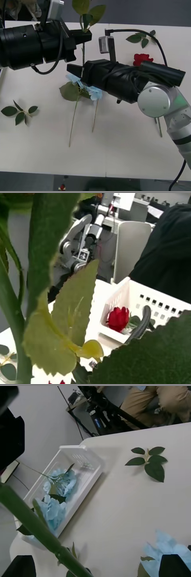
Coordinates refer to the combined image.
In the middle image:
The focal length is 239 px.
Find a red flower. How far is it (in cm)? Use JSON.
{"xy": [117, 318], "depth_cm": 74.6}
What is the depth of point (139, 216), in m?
3.797
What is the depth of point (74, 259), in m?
2.335
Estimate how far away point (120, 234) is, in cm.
128.2
